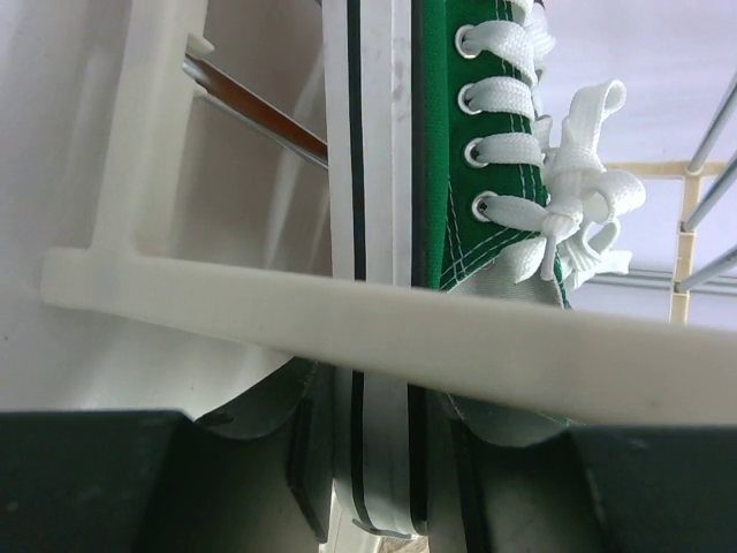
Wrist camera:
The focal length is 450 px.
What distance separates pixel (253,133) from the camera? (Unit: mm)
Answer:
175 mm
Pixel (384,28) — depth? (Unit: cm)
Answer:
9.6 cm
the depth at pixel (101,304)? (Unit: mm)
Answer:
102 mm
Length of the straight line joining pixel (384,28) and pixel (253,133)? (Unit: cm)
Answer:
9.2 cm
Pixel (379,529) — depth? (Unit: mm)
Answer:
110 mm
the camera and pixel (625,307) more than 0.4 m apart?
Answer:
yes
